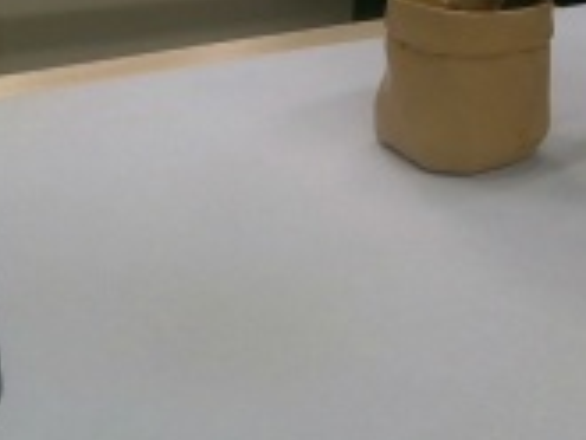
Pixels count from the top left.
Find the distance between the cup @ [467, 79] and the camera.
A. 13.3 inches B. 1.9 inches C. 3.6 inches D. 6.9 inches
A. 13.3 inches

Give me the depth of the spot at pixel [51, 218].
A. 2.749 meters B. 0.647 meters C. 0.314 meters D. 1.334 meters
C. 0.314 meters

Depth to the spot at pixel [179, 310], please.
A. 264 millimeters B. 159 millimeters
A. 264 millimeters

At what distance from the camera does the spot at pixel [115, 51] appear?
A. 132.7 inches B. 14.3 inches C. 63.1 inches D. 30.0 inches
C. 63.1 inches

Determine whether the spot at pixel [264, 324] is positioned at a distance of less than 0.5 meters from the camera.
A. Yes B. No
A. Yes

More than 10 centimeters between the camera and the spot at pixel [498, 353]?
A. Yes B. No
A. Yes

